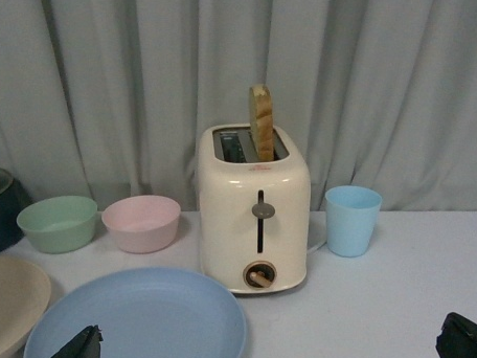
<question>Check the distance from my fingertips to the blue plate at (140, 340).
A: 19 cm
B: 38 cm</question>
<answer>B: 38 cm</answer>
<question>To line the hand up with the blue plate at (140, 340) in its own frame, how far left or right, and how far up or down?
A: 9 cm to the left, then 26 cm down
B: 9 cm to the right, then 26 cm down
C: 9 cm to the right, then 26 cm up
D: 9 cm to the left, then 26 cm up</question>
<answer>A: 9 cm to the left, then 26 cm down</answer>
